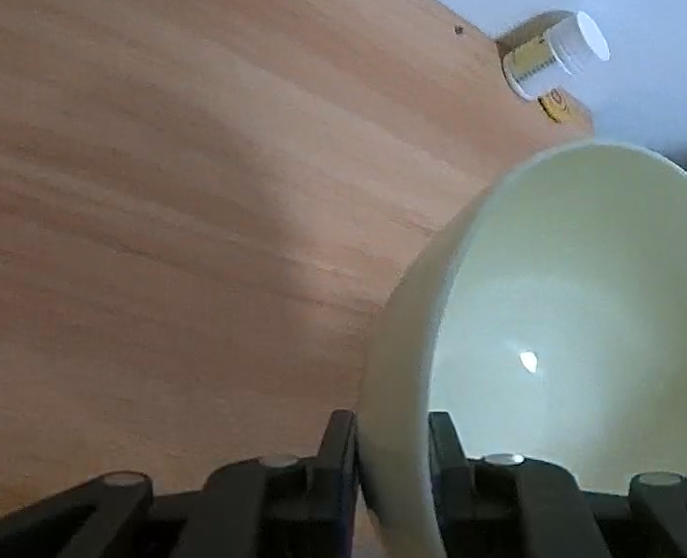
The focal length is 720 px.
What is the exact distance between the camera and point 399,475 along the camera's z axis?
0.109 m

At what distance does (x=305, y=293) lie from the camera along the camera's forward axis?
0.303m

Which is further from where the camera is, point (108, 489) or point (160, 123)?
point (160, 123)

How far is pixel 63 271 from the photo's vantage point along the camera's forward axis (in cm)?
23.3

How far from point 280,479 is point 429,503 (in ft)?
0.072

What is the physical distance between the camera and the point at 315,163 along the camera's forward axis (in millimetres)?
329

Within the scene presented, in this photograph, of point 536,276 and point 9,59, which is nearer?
point 536,276

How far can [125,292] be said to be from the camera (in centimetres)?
24.7

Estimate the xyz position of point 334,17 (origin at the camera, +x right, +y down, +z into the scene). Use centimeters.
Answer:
(-0.6, -14.2, 37.2)

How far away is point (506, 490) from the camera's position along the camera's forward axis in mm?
100

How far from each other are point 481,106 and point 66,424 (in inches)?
12.89

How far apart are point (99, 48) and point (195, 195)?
7.2cm

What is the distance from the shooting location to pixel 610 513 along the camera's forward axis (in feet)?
0.294

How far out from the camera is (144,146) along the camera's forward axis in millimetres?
270

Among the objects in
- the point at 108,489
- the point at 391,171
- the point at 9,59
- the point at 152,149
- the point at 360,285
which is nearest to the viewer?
the point at 108,489

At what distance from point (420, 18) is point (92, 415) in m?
0.320

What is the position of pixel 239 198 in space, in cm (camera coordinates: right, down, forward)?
(-4.3, -3.3, 29.5)

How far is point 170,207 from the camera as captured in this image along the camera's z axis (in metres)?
0.270

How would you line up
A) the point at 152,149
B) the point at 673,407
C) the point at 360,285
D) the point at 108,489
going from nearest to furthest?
1. the point at 108,489
2. the point at 673,407
3. the point at 152,149
4. the point at 360,285

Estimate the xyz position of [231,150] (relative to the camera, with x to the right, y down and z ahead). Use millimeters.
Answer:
(-48, -54, 298)

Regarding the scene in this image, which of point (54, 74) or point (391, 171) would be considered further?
point (391, 171)

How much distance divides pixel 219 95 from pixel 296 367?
0.121 m

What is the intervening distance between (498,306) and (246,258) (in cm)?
13.7
